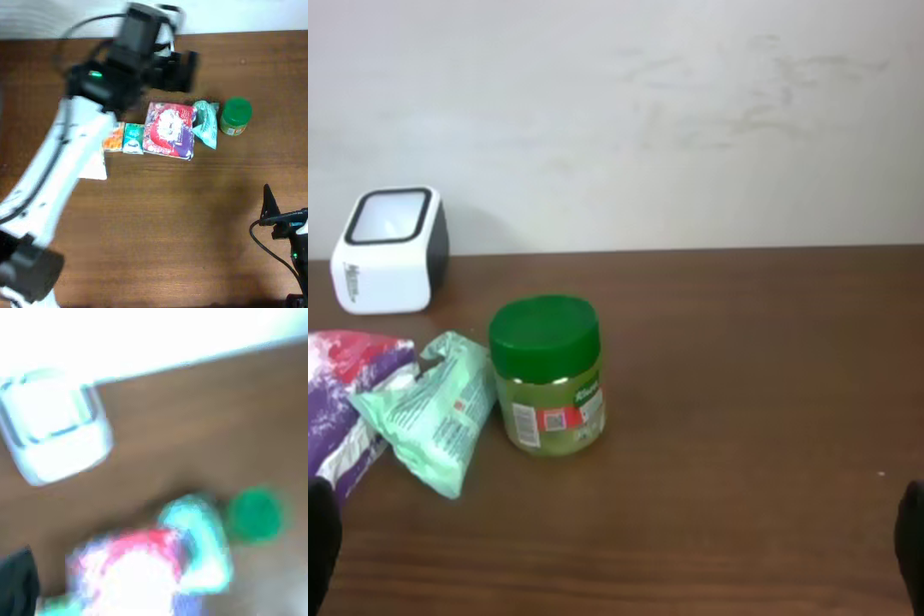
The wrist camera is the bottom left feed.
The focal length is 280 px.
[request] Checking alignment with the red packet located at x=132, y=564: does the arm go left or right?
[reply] Left.
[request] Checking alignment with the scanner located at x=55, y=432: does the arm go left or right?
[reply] Left.
